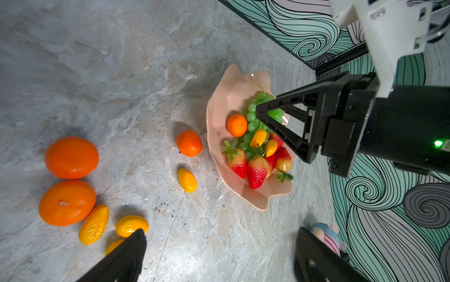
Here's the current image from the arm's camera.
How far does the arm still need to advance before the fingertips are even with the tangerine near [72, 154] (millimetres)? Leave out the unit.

82

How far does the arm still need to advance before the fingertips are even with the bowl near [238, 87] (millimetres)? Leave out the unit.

267

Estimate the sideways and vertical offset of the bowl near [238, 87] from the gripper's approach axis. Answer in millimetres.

37 right, 42 up

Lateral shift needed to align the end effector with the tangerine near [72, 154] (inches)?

6.0 left

